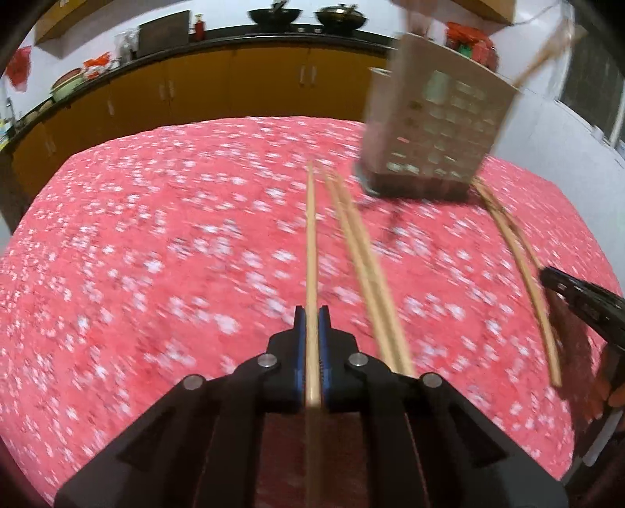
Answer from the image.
Check whether the point at (253, 102) lies at a greater depth than the point at (361, 174).
A. No
B. Yes
Answer: B
Check whether the point at (482, 117) lies at a greater depth than the point at (166, 143).
A. Yes
B. No
Answer: B
Check whether the point at (264, 150) lies at a greater depth than the point at (275, 192).
A. Yes
B. No
Answer: A
Estimate depth: the point at (384, 204).
A. 56mm
B. 106mm
C. 197mm
Answer: C
How far does the point at (384, 204) sit from the point at (253, 102)?
A. 727mm
B. 1219mm
C. 433mm
Answer: B
Give the 3D distance separating the point at (264, 150) and the point at (361, 174).
A. 56mm
B. 107mm
C. 204mm
Answer: B
